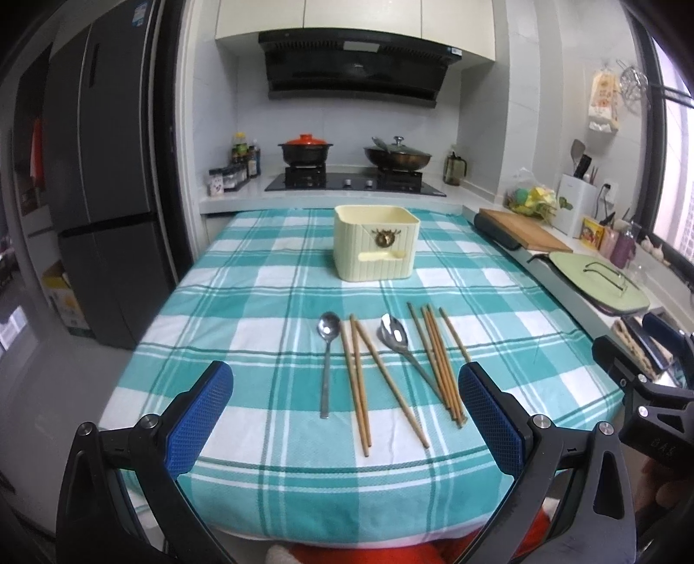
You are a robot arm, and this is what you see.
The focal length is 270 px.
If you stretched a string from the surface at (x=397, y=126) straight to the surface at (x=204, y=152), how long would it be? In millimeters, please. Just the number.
993
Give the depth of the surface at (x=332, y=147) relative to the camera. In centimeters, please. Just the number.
130.8
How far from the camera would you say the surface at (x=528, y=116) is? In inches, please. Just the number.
31.2
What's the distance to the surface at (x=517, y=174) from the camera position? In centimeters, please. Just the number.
93.7
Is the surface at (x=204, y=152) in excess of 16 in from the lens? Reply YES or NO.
YES
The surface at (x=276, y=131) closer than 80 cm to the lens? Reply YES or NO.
NO
